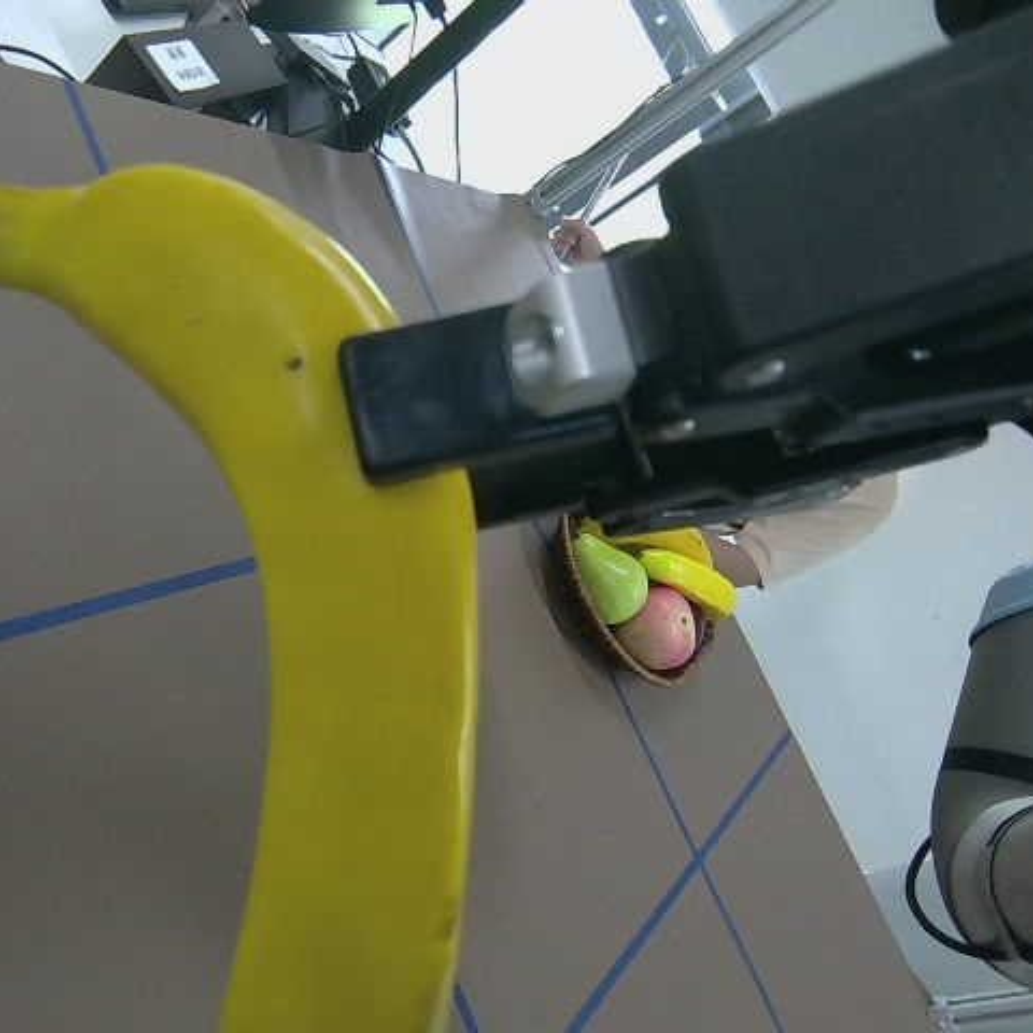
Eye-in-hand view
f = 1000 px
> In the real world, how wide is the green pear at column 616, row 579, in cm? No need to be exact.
5 centimetres
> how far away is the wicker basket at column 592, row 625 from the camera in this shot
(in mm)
965 millimetres
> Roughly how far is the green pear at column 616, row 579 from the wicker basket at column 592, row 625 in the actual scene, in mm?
51 millimetres
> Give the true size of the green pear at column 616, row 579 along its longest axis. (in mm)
82 millimetres
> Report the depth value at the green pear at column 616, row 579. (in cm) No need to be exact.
95 centimetres
